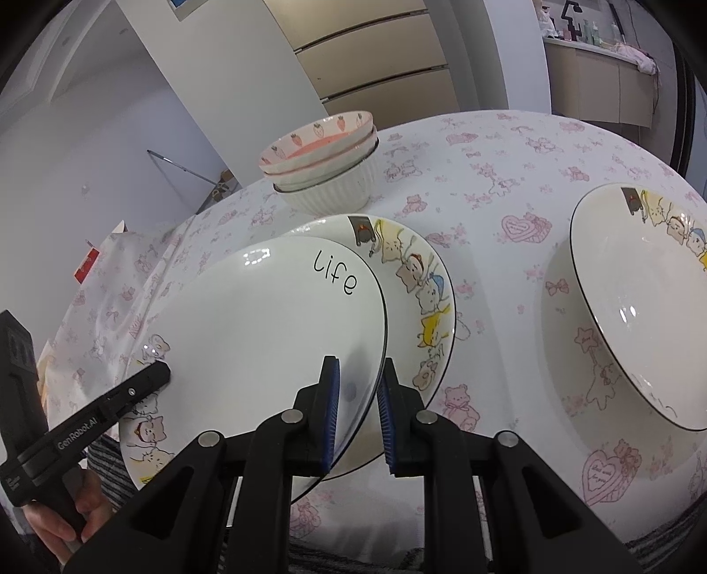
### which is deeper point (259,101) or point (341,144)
point (259,101)

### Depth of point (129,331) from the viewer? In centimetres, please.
~32.7 cm

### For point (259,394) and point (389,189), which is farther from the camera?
point (389,189)

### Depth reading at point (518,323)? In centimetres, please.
~14.8 cm

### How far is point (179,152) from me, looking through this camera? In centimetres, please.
~239.2 cm

